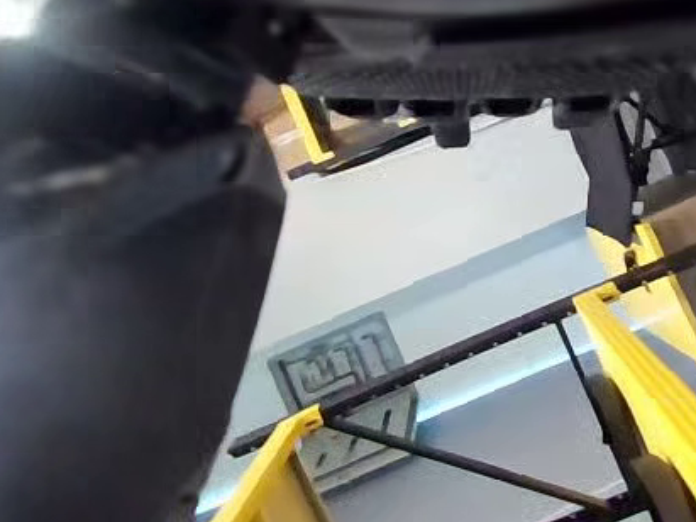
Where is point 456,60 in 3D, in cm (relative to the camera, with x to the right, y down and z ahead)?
(1.4, -2.6, 6.3)

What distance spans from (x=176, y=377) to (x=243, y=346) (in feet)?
0.035

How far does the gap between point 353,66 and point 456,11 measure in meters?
0.019

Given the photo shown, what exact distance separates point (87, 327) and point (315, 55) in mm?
40

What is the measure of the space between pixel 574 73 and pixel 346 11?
3.1 centimetres

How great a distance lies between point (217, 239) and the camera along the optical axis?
0.057 metres

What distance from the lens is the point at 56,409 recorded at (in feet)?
0.166

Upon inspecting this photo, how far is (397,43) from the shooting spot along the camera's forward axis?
0.199 feet

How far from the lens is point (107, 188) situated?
1.86 inches

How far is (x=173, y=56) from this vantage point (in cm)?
5.5

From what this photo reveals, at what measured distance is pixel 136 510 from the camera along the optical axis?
0.062m

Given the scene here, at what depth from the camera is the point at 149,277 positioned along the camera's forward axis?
0.171 feet

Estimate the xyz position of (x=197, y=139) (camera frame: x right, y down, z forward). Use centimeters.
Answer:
(-1.5, -1.2, 5.2)

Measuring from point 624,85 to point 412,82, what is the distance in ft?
0.099

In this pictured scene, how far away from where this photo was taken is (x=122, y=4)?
0.178ft

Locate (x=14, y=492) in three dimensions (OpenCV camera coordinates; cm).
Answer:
(-2.9, 2.0, 5.1)

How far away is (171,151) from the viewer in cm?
5.0
